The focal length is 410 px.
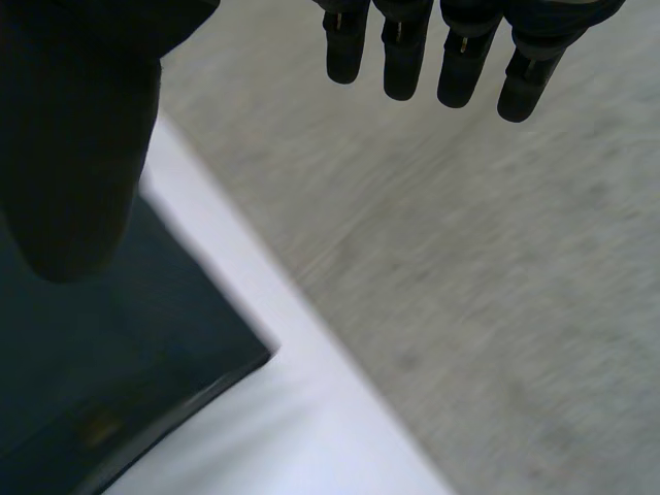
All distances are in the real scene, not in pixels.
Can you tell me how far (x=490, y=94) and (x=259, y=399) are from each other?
19.31 inches

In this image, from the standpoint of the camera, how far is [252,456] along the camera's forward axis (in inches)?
13.47

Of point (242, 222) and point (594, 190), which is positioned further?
point (242, 222)

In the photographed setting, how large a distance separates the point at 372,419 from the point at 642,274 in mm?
373

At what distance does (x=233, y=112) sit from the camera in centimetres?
74.8

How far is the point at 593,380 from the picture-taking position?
48.7cm

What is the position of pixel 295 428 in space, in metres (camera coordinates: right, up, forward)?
(-0.031, -0.187, 0.411)

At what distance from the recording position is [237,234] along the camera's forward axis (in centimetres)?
66.7

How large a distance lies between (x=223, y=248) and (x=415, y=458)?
0.396m

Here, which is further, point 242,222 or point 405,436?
point 242,222

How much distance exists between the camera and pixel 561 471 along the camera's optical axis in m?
0.496

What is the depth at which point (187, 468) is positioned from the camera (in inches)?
11.51

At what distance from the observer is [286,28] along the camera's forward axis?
709 mm

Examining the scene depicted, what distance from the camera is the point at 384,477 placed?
459 mm

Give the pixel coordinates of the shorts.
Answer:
(124, 361)

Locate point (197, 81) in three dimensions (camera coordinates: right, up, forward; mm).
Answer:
(-252, 317, 791)

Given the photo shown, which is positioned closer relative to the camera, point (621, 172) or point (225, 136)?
point (621, 172)

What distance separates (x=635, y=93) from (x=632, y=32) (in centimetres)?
7.6
